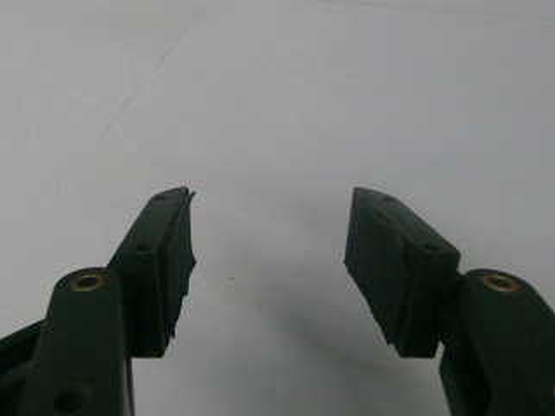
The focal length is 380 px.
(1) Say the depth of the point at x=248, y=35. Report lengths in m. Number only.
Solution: 0.215
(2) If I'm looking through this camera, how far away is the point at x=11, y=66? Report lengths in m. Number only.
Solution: 0.229
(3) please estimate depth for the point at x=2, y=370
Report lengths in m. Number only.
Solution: 0.057
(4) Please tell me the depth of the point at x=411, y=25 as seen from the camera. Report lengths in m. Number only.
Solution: 0.203
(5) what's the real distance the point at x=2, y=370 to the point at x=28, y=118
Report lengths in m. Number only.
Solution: 0.190
